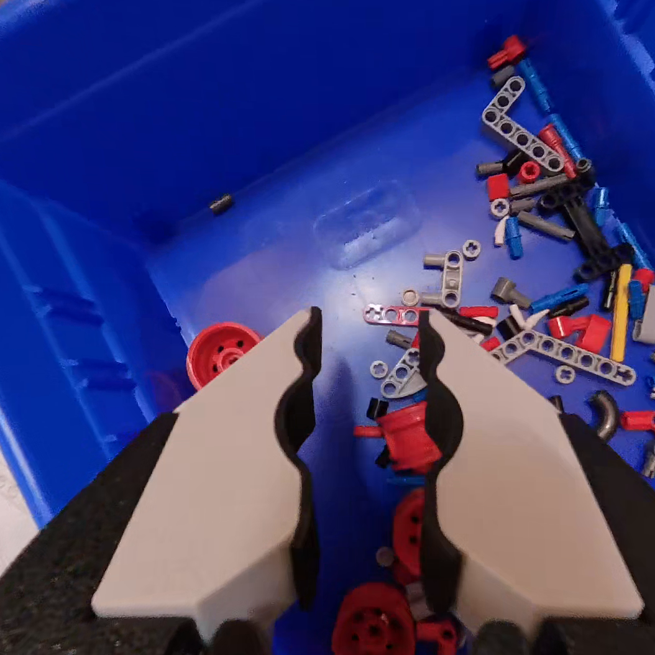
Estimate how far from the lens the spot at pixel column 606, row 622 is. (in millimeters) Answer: 56 mm
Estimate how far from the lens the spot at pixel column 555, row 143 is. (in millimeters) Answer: 201 mm
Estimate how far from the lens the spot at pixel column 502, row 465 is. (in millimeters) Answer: 80 mm
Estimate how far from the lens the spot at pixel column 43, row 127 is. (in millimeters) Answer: 156 mm
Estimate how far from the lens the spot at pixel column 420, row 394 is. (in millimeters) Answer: 197 mm
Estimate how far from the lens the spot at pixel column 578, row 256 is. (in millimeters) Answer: 200 mm
